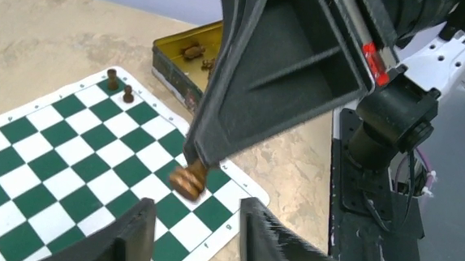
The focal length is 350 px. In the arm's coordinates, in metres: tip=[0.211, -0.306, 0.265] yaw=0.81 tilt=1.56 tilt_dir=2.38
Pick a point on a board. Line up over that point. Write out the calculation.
Board: at (49, 169)
Where the gripper would land: (202, 205)
Gap right in the image ≈ -0.172 m
Gap up in the image ≈ 0.185 m
Image right, in the arm's axes = (cos(yaw), sin(yaw)) = (cos(0.81), sin(0.81)) = (0.689, 0.724)
Image up, in the arm's axes = (-sin(yaw), cos(yaw)) = (-0.724, 0.689)
Move = gap right * image right + gap up * image up = -0.172 * (0.689, 0.724) + 0.185 * (-0.724, 0.689) = (-0.252, 0.003) m
Goal = tip + move = (0.211, -0.306) + (-0.252, 0.003) = (-0.041, -0.303) m
Distance to move = sqrt((-0.252)^2 + 0.003^2) = 0.252 m
Lined up before moving (within 0.02 m)? 0.252 >= 0.02, so no
